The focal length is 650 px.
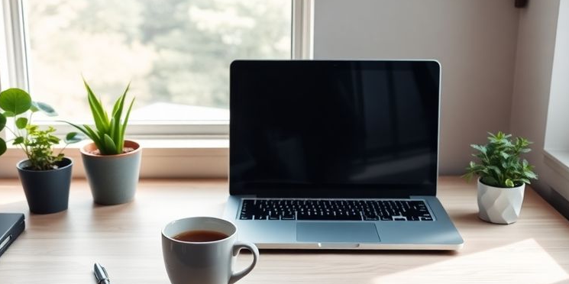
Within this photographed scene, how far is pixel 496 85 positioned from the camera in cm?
158

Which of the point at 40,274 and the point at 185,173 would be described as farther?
the point at 185,173

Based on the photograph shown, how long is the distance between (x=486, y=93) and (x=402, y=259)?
0.63m

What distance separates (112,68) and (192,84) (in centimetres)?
21

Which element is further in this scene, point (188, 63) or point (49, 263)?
point (188, 63)

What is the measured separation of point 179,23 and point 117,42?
0.16m

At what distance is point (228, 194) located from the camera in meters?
1.44

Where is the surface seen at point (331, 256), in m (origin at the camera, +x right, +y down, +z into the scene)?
(0.08, 0.20, 1.12)

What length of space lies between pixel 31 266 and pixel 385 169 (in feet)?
2.30

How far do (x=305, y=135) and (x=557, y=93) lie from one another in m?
0.54

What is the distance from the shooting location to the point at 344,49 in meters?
1.54

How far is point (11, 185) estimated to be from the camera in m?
1.50

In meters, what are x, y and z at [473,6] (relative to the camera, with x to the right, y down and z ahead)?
(0.43, -0.31, 1.54)

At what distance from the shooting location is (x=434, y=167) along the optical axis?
135cm

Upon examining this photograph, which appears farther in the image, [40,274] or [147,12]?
[147,12]

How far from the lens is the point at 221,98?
168 cm

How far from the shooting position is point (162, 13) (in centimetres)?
162

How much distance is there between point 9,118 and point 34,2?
0.30m

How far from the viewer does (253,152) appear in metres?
1.34

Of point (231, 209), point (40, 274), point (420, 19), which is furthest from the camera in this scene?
point (420, 19)

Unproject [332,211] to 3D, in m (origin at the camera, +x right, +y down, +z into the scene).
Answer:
(0.09, 0.13, 1.28)

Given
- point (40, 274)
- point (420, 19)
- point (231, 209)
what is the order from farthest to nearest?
point (420, 19) → point (231, 209) → point (40, 274)

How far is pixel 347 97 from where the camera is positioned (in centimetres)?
134
